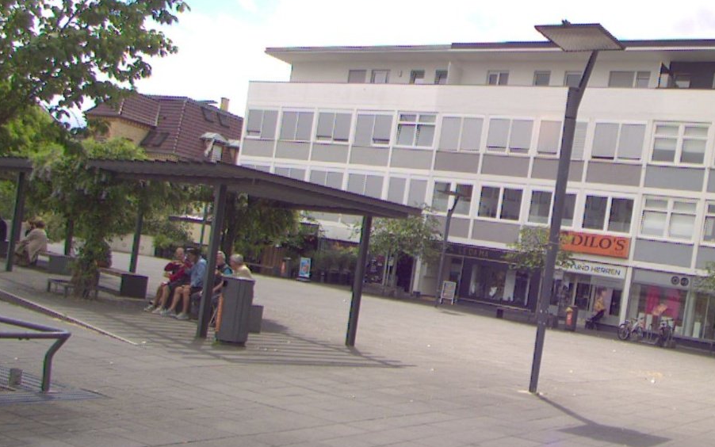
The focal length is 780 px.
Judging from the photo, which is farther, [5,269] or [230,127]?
[230,127]

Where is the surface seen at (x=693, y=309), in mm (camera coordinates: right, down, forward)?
(14986, 3599, 32896)

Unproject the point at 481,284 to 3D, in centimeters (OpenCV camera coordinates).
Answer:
(639, 297, 4001)

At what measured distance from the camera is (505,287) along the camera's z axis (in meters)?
40.0

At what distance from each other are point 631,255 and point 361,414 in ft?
96.7

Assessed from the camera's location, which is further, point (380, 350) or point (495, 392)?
point (380, 350)

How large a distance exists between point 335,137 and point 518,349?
29.5 metres

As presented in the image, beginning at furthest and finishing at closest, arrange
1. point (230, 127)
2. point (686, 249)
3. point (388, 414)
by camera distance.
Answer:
point (230, 127) → point (686, 249) → point (388, 414)

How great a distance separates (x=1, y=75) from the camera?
24.7ft

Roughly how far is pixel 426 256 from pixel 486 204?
5.46 meters

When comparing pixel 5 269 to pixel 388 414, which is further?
pixel 5 269

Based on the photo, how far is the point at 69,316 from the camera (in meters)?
13.7

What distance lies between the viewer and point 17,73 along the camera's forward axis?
7.59m

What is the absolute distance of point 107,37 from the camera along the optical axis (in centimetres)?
771

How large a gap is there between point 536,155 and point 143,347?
99.2 ft

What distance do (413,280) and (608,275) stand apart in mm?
12047

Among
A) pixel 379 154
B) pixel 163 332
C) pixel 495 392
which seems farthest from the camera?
pixel 379 154

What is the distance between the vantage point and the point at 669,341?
2894cm

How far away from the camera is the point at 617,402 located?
1129 cm

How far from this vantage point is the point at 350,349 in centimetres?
1444

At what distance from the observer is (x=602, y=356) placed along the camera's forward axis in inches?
817

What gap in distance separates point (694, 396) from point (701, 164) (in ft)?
74.3

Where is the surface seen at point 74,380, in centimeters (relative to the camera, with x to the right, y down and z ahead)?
(-279, 156, 854)
